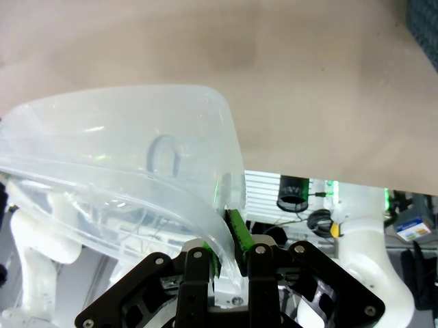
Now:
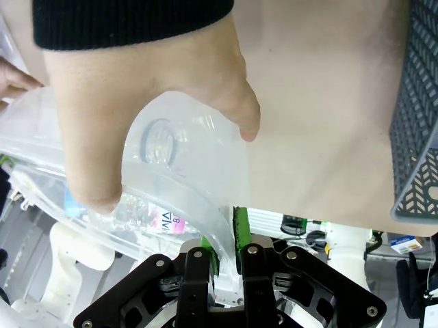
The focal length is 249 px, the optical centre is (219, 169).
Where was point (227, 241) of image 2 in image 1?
moved
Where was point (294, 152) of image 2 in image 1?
[286, 62]
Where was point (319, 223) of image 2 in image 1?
[323, 195]
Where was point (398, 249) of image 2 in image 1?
[405, 235]
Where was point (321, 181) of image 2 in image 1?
[327, 109]
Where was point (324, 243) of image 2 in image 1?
[329, 225]
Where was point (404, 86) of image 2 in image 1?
out of view
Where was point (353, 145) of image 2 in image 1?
[363, 42]
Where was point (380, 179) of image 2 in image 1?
[402, 100]
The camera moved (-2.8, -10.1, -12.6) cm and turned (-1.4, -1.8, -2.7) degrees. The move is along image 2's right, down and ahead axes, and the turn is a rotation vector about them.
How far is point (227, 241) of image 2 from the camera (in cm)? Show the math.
Same point in image 1: it moved, so can't triangulate
Depth ≈ 12.1 cm
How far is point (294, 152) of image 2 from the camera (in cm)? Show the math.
Same point in image 1: (286, 62)
Lens distortion: too large to triangulate
Depth ≈ 38.4 cm
